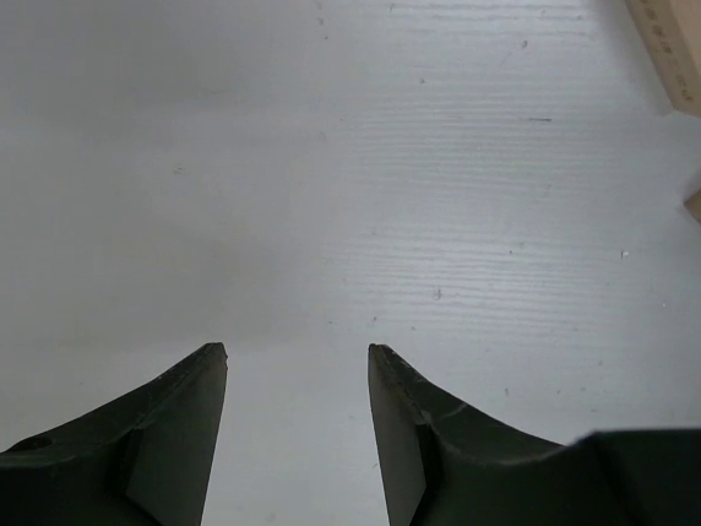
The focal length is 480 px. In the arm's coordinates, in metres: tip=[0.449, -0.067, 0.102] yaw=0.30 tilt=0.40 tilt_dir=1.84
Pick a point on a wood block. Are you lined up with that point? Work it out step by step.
Wood block: at (669, 23)
Where the gripper would land: (297, 250)
Error right in the picture: about 0.128 m
Error up in the picture: about 0.089 m
Picture right, in the arm's axes = (cos(yaw), sin(yaw)) = (cos(0.30), sin(0.30)) = (0.955, 0.296)
Picture up, in the arm's axes = (-sin(yaw), cos(yaw)) = (-0.296, 0.955)
Move = error right * picture right + error up * picture up = 0.128 * (0.955, 0.296) + 0.089 * (-0.296, 0.955) = (0.096, 0.123) m
Target = tip + move = (0.449, -0.067) + (0.096, 0.123) = (0.545, 0.056) m
Distance to move = sqrt(0.096^2 + 0.123^2) = 0.156 m
Lined up (within 0.02 m)? 0.156 >= 0.02, so no
